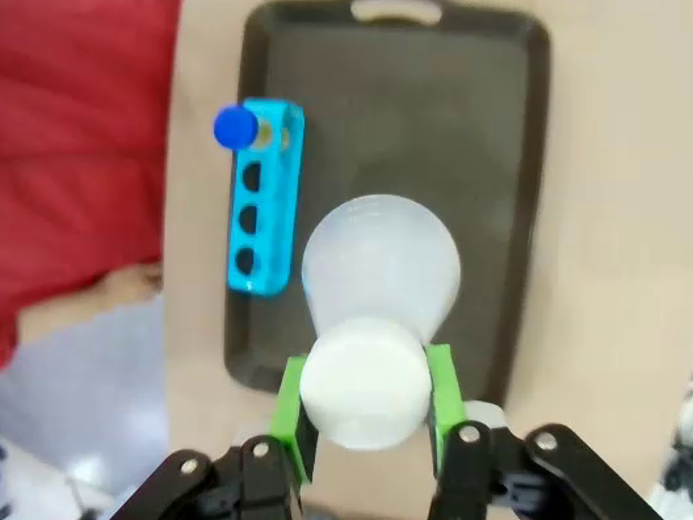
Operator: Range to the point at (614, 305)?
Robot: 415 mm
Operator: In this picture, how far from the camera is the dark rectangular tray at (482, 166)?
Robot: 418 mm
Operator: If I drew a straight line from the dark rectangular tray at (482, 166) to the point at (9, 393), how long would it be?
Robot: 2513 mm
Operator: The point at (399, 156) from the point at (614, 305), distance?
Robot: 256 mm
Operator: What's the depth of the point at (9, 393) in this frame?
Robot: 1944 mm
